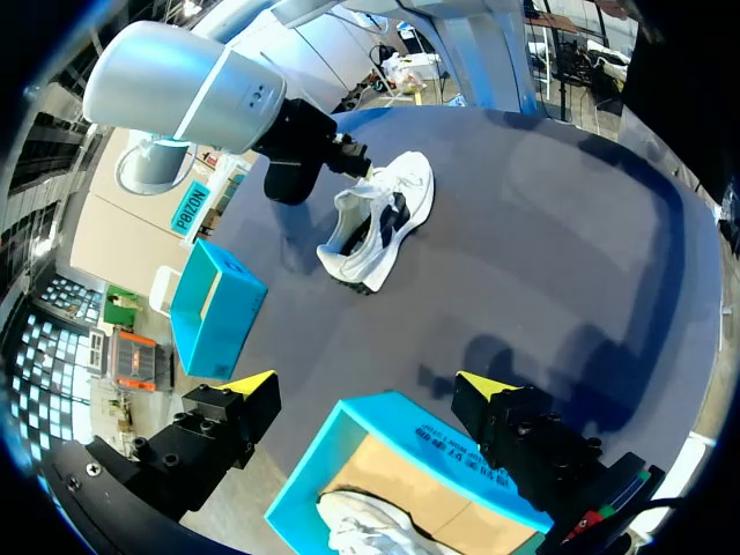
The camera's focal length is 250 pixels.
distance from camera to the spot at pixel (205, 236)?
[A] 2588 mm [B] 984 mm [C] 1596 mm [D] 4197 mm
C
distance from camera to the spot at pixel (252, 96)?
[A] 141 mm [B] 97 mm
A
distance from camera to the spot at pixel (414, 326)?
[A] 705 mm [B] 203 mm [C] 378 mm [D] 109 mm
C
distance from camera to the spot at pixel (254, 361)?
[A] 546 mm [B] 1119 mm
A
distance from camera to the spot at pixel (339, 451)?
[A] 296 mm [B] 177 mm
A
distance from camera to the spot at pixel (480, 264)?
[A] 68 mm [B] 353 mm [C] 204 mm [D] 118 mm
B
